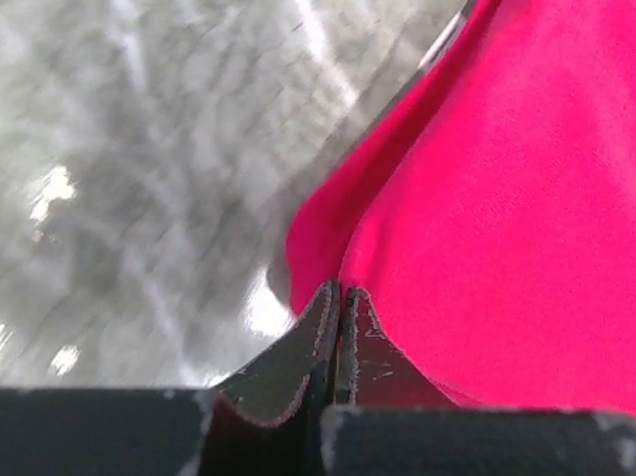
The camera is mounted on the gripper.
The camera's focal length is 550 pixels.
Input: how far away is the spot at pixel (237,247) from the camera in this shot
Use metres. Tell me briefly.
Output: Roughly 0.183 m.
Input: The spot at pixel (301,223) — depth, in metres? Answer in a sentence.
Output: The depth is 0.185 m.
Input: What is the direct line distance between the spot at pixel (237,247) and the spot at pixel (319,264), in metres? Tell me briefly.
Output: Somewhere around 0.027 m.
